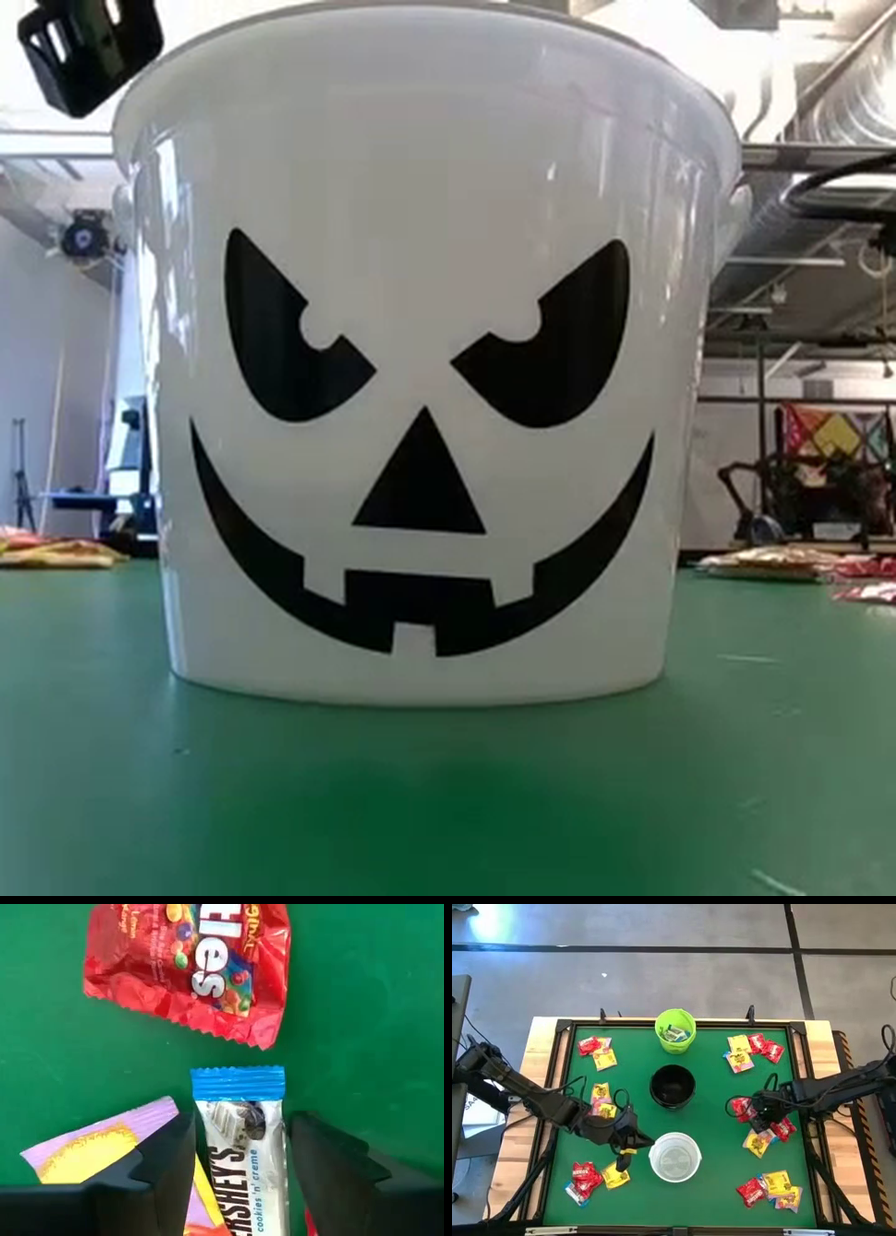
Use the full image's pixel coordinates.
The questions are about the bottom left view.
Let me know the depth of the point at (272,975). About 82 mm.
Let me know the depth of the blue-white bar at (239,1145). About 101 mm.
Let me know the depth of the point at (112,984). About 95 mm.
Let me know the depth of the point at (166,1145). About 74 mm.
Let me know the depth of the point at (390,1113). About 95 mm.
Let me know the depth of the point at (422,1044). About 86 mm.
